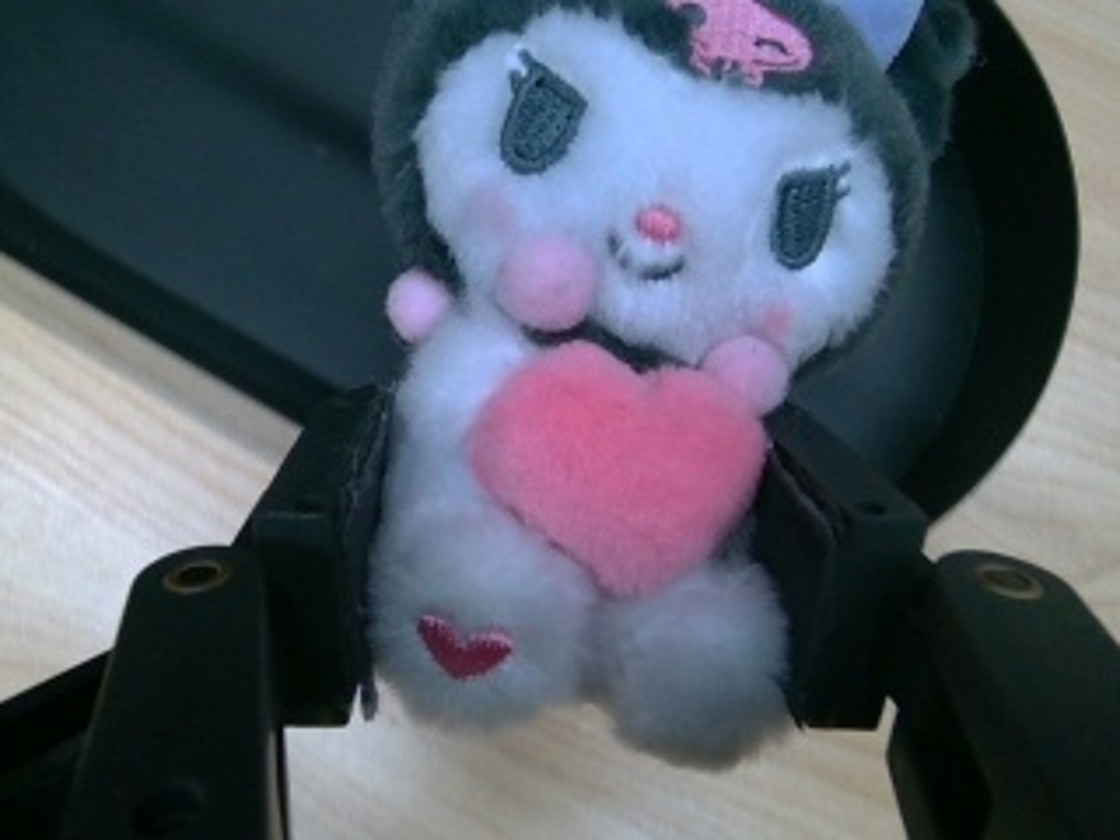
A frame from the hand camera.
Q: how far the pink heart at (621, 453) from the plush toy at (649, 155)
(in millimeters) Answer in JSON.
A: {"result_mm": 28}
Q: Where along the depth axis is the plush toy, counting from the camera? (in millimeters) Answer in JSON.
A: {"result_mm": 72}
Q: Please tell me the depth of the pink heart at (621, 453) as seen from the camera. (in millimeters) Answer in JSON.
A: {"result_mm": 72}
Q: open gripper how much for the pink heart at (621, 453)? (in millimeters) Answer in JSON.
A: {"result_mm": 25}
